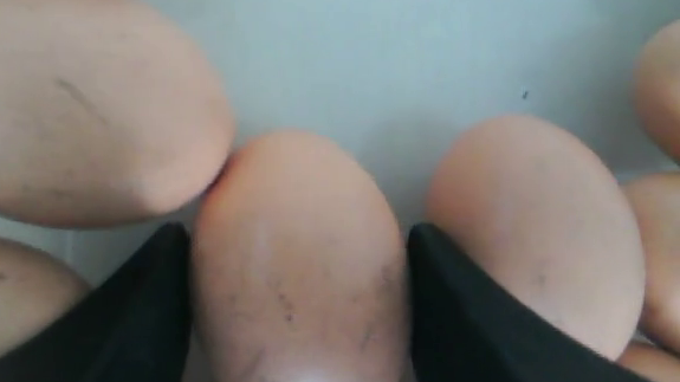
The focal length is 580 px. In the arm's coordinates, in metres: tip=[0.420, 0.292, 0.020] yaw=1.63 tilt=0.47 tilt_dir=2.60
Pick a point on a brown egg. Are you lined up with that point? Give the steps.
Brown egg: pixel (299, 259)
Going straight down, the gripper lands at: (297, 264)
Gap right in the image ≈ -0.007 m
Gap up in the image ≈ 0.006 m
Image right, in the arm's axes = (cos(yaw), sin(yaw)) = (cos(1.63), sin(1.63)) = (-0.059, 0.998)
Image up, in the arm's axes = (-sin(yaw), cos(yaw)) = (-0.998, -0.059)
Move = gap right × image right + gap up × image up = -0.007 × (-0.059, 0.998) + 0.006 × (-0.998, -0.059) = (-0.006, -0.007) m
Goal = tip + move = (0.420, 0.292) + (-0.006, -0.007) = (0.414, 0.285) m
Distance to move = √((-0.006)² + (-0.007)²) = 0.009 m
Lined up (within 0.02 m)? 0.009 < 0.02, so yes
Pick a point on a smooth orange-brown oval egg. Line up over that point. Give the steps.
Smooth orange-brown oval egg: pixel (654, 193)
Going straight down, the gripper lands at: (297, 264)
Gap right in the image ≈ 0.077 m
Gap up in the image ≈ 0.015 m
Image right, in the arm's axes = (cos(yaw), sin(yaw)) = (cos(1.63), sin(1.63)) = (-0.059, 0.998)
Image up, in the arm's axes = (-sin(yaw), cos(yaw)) = (-0.998, -0.059)
Move = gap right × image right + gap up × image up = 0.077 × (-0.059, 0.998) + 0.015 × (-0.998, -0.059) = (-0.020, 0.076) m
Goal = tip + move = (0.420, 0.292) + (-0.020, 0.076) = (0.400, 0.368) m
Distance to move = √((-0.020)² + 0.076²) = 0.079 m
Lined up to begin with (within 0.02 m)? 0.079 ≥ 0.02, so no
